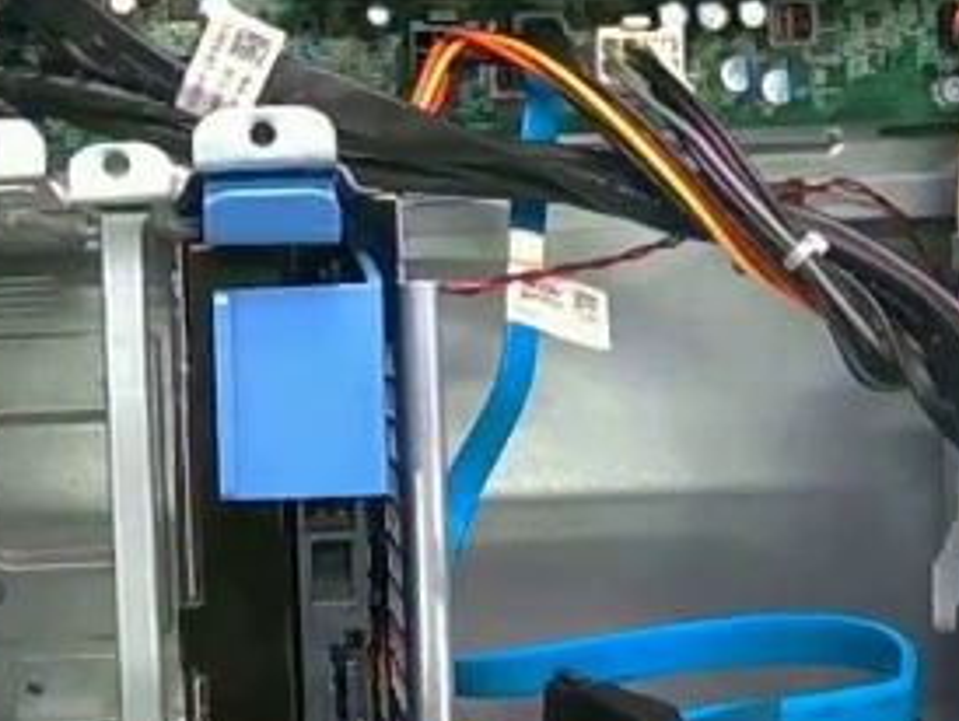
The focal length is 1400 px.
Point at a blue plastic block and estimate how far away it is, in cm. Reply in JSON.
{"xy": [295, 344], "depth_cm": 17.1}
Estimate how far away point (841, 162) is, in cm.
32.2
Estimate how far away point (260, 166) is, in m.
0.17
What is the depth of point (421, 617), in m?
0.18
